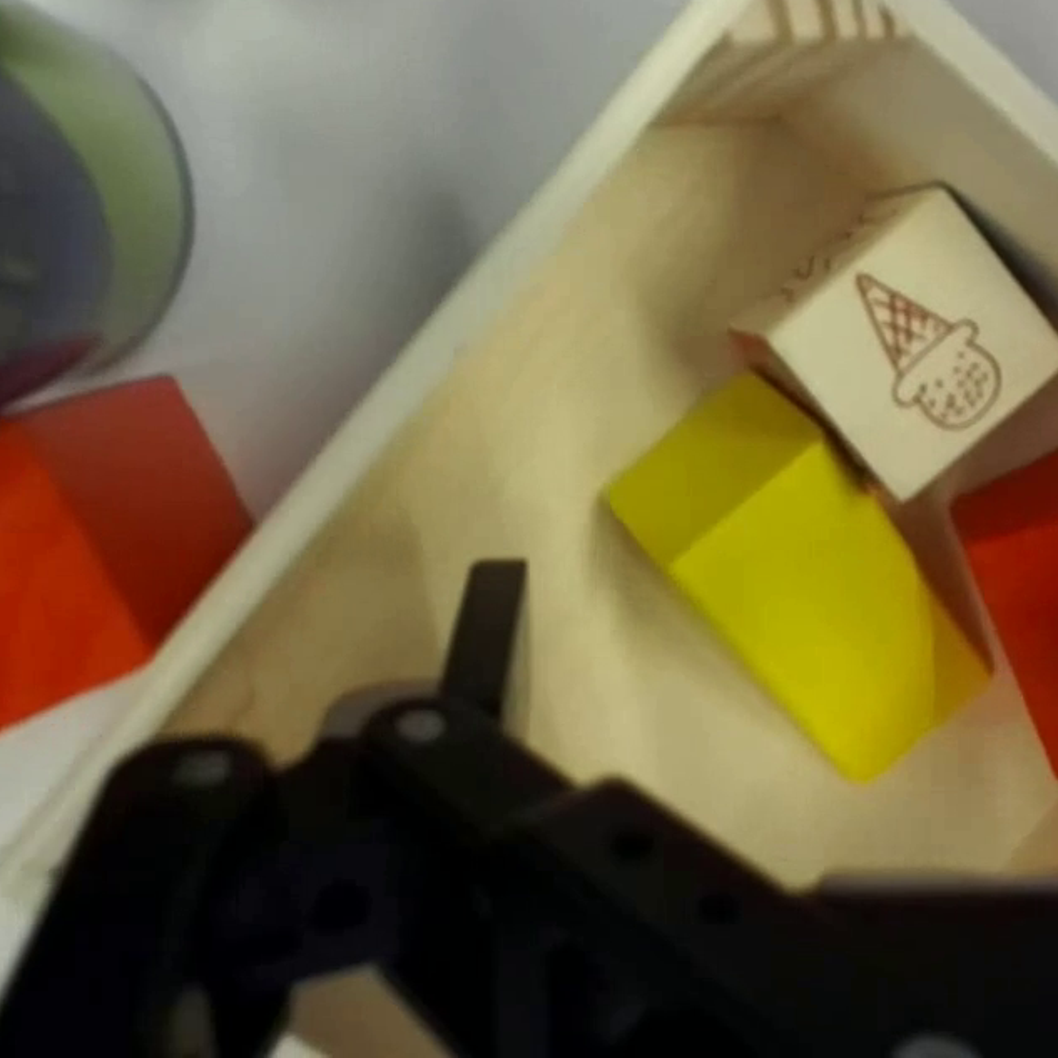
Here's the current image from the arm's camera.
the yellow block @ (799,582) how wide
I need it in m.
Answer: About 0.027 meters, judging by the image.
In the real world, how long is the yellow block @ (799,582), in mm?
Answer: It's about 55 millimeters long.
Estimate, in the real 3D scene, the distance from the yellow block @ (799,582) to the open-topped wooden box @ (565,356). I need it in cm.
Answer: 4.7 centimeters
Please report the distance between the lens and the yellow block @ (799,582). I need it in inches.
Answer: Depth: 6.3 inches.
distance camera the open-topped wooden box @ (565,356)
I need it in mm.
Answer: Maybe 177 millimeters.
